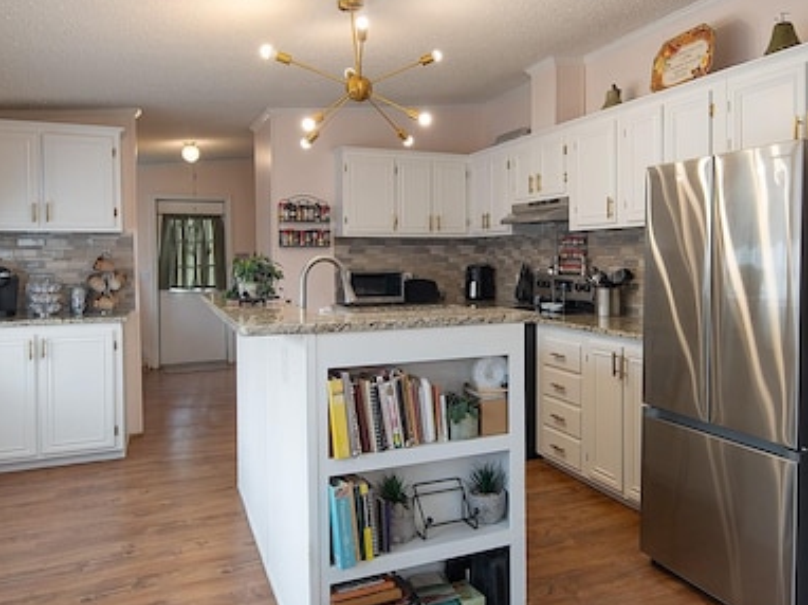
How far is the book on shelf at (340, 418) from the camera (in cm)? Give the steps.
Opposite edges: (335, 376), (341, 459)
True span ≈ 25.7 cm
Apparent span = √((341 - 335)² + (459 - 376)²) = 83 px
Focal length ≈ 730 px
Depth = focal length × true span / apparent span = 730 × 25.7 / 83 = 226.0 cm
